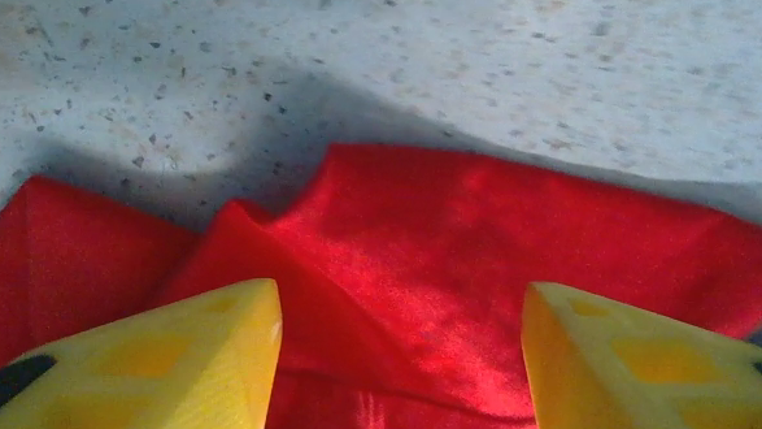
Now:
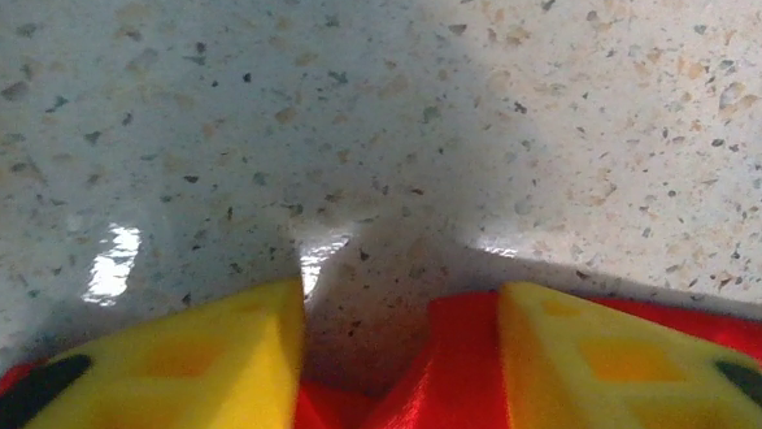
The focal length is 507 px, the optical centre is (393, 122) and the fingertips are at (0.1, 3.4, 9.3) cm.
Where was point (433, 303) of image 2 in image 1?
[331, 147]
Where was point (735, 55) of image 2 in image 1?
out of view
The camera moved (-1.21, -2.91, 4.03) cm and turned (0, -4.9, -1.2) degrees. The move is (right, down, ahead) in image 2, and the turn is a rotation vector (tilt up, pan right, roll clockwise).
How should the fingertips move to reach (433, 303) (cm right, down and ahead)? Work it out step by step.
Match in image 1: (331, 147)
Lens distortion: small
Corrected for the turn = (331, 147) rotated by (0, 4.9, 1.2) degrees = (374, 146)
Parallax in y = 146 - 303 = -157 px
Pixels from centre = 146 - 122 = 24 px
Depth = (focal length * move down - pixels from centre * move ahead) / parallax = (507 * (-2.91) - 24 * 4.03) / (-157) = (-1475.37 - 96.72) / (-157) = -1572.09 / (-157) = 10.0 cm
Right of the camera = (x - centre x) * depth / focal length = (433 - 393) * 10.0 / 507 = 0.8 cm
Down from the camera = (y - centre y) * depth / focal length = (303 - 122) * 10.0 / 507 = 3.6 cm
From the fingertips = (right, down, depth) - fingertips = (0.8, 3.6, 10.0) - (0.1, 3.4, 9.3) = (0.7, 0.2, 0.7) cm
Would closing now pinch that exact spot? maybe
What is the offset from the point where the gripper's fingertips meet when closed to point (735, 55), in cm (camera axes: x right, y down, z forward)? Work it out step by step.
Match in image 1: out of view, so can't triangulate
Depth by eye: about 10.0 cm
Right of the camera = (x - centre x) * depth / focal length = (735 - 393) * 10.0 / 507 = 6.7 cm
Down from the camera = (y - centre y) * depth / focal length = (55 - 122) * 10.0 / 507 = -1.3 cm
From the fingertips = (right, down, depth) - fingertips = (6.7, -1.3, 10.0) - (0.1, 3.4, 9.3) = (6.6, -4.7, 0.7) cm
Would closing now pinch that exact spot? no
